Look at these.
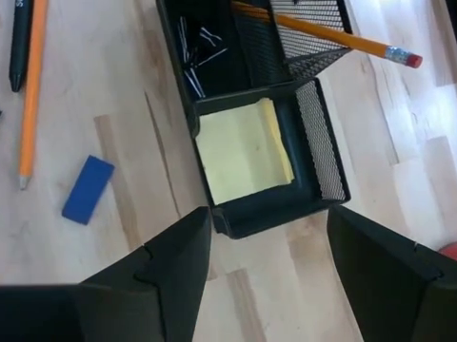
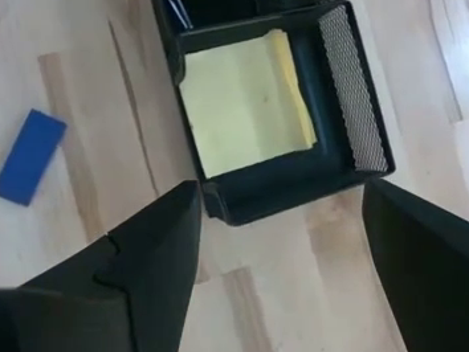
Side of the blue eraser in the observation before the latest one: left.
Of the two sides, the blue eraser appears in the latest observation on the left.
